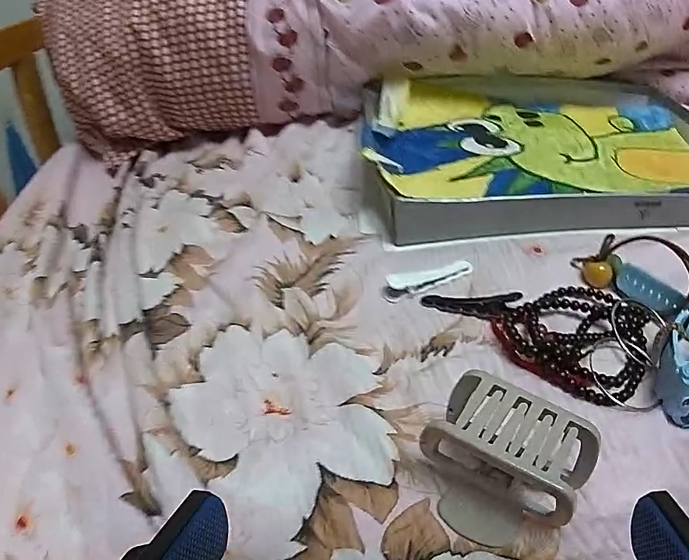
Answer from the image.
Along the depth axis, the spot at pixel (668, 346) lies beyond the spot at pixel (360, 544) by 31 mm.
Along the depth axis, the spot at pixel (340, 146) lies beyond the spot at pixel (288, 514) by 260 mm.
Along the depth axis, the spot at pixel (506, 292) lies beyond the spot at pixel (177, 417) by 45 mm.
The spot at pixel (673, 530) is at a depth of 70 mm.
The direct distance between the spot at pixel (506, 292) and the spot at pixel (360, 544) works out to 160 mm.
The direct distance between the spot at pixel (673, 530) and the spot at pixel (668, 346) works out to 147 mm.
